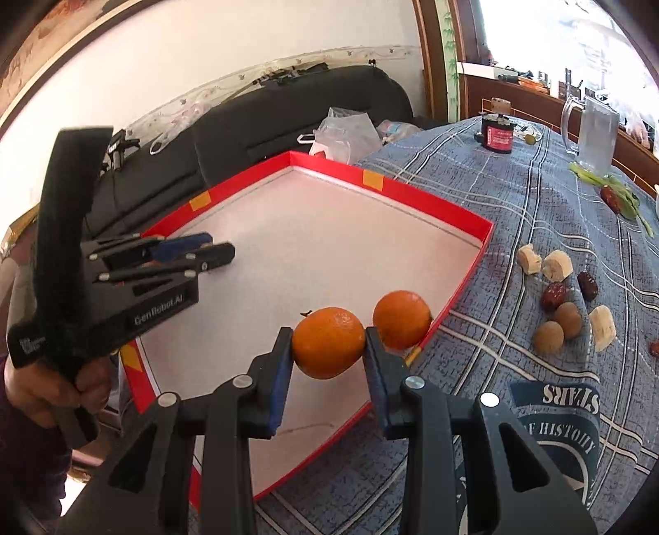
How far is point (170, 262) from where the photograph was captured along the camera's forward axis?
135 mm

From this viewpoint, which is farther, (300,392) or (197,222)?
(197,222)

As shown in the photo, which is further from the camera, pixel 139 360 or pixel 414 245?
pixel 414 245

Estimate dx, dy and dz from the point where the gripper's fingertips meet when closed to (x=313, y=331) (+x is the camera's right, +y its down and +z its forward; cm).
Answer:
(-0.6, -1.2, -2.8)

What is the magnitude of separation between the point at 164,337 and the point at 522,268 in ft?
0.929

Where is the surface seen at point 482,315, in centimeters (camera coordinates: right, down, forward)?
(10.3, 2.9, 14.3)

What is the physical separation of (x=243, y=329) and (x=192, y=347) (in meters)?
0.042

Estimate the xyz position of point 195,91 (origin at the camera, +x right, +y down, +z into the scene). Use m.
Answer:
(-0.595, -0.820, 0.819)

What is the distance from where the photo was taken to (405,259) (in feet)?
0.609

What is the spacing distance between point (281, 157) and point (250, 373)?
0.282 meters

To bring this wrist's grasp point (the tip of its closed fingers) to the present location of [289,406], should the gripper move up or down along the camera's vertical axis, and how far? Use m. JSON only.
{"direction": "down", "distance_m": 0.038}

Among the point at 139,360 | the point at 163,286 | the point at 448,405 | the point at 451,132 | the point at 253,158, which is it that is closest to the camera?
the point at 448,405

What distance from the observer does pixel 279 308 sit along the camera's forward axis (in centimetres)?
17.1

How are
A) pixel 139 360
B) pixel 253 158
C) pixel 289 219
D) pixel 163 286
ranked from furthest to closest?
1. pixel 253 158
2. pixel 289 219
3. pixel 139 360
4. pixel 163 286

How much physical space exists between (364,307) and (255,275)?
89 mm

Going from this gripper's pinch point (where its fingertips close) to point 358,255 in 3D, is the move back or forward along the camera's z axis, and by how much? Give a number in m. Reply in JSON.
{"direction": "forward", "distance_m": 0.066}

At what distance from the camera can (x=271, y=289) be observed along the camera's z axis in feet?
0.599

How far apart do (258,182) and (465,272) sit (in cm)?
24.8

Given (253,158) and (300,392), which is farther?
(253,158)

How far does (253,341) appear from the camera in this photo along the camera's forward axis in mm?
155

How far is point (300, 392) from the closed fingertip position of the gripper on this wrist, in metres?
0.035

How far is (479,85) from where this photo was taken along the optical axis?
2.450ft

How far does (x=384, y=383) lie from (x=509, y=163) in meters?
0.370

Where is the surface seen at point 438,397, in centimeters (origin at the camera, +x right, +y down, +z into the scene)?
(3.6, 4.1, 6.9)

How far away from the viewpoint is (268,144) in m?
0.889

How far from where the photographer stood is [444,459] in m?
0.044

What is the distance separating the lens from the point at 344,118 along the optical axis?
65.6 cm
